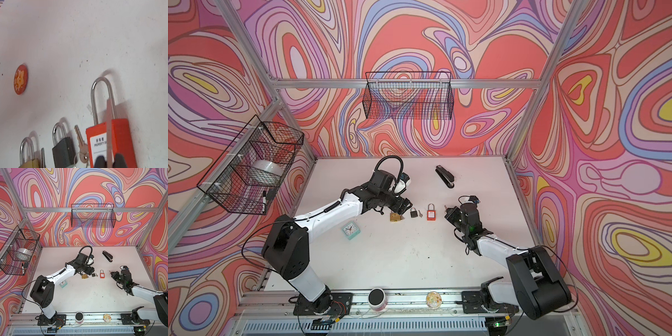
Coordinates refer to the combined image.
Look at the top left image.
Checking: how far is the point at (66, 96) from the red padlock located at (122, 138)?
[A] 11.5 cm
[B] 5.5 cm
A
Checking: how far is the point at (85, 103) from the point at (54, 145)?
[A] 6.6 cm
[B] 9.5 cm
A
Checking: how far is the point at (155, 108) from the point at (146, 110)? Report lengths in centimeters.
1.0 cm
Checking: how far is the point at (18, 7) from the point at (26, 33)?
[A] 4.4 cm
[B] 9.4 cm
B
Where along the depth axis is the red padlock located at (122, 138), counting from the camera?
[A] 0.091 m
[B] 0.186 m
B
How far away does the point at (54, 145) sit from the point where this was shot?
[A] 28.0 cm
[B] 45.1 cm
A
